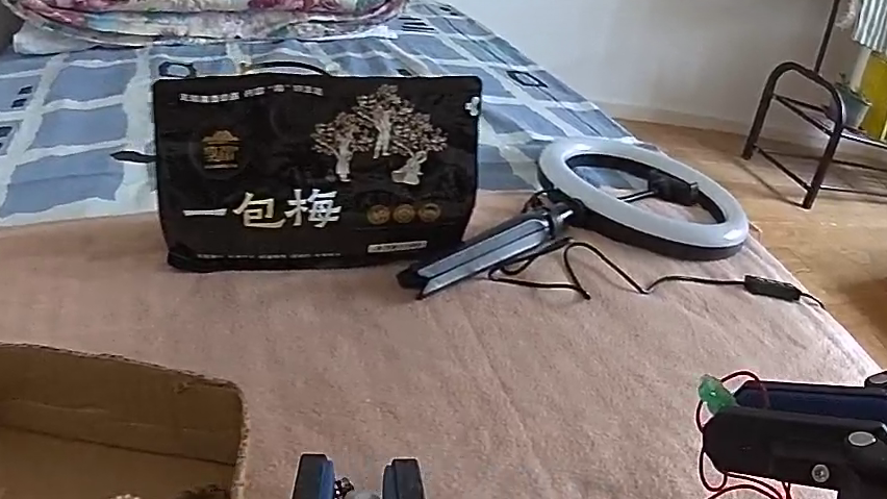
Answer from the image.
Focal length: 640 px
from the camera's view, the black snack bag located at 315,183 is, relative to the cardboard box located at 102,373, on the right.
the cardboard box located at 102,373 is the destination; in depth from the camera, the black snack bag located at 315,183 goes closer
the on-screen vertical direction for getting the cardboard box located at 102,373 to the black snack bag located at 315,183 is up
